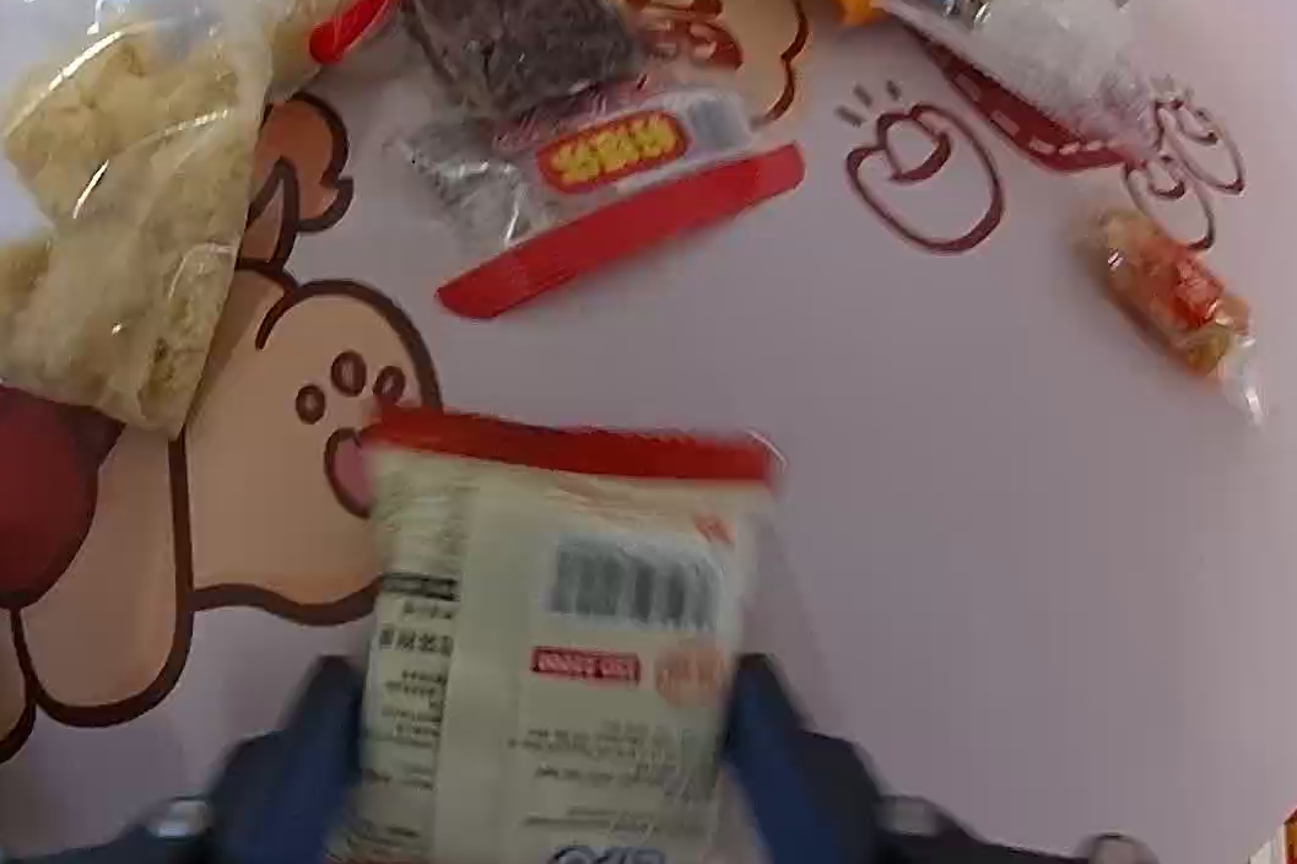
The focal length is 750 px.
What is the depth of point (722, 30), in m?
0.158
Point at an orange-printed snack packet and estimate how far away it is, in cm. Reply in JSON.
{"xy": [562, 595], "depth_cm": 10.8}
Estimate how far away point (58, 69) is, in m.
0.101
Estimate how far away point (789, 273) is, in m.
0.142
